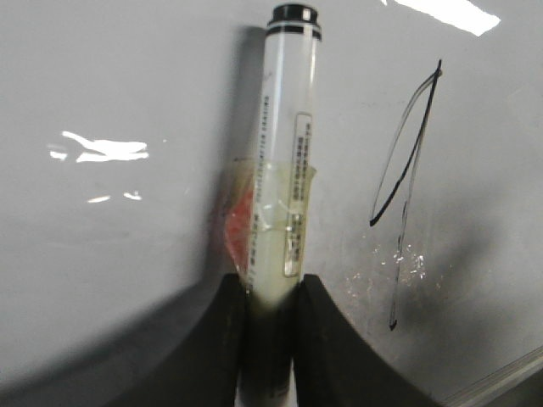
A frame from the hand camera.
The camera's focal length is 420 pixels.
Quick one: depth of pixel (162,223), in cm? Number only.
12.7

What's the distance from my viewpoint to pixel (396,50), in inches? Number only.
6.7

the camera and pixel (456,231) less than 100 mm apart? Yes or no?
no

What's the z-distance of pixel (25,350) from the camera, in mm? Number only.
113

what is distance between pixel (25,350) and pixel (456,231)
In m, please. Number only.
0.207

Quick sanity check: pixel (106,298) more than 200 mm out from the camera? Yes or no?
no

